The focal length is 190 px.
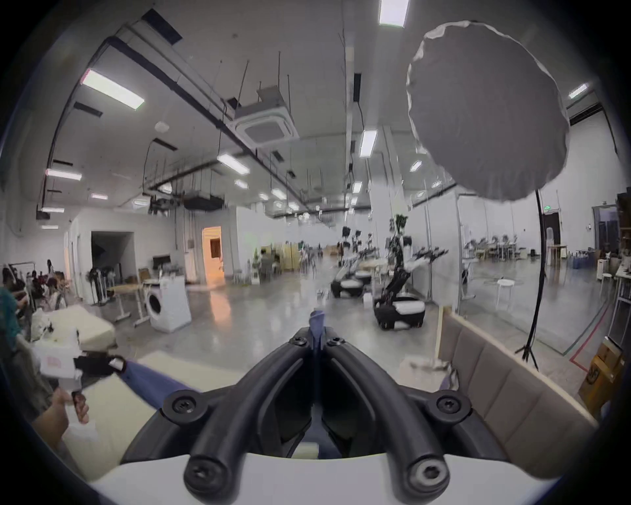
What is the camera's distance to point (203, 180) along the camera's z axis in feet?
20.909

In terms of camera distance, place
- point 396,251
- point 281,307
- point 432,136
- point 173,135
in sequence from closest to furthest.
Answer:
point 432,136 < point 396,251 < point 281,307 < point 173,135

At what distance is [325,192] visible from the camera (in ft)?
26.396

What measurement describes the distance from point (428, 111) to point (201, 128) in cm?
630.1

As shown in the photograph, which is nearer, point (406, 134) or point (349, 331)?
point (349, 331)

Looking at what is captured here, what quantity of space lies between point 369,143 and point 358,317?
3.705 m

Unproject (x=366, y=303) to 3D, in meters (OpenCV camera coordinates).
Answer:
(0.953, 0.937, 3.301)

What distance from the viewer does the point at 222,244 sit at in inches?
267.68

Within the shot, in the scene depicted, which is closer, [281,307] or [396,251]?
[396,251]

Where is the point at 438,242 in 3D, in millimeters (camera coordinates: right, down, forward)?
(1917, -164, 2517)

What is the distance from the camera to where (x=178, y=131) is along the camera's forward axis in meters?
4.092

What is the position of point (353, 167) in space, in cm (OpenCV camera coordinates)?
(149.1, -332.2, 669.9)

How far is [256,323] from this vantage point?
2888 millimetres

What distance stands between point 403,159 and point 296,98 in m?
4.551

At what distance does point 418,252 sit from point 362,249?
185.9cm

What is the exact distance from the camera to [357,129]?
5303 millimetres

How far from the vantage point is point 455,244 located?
78.20 inches

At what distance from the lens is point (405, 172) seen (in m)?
6.505

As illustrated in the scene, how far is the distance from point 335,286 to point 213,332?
2625mm

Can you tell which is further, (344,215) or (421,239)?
(344,215)

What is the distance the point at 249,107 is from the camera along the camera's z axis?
7.636 feet

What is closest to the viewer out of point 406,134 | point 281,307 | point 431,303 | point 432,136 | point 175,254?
point 432,136

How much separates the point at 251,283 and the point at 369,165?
19.091ft
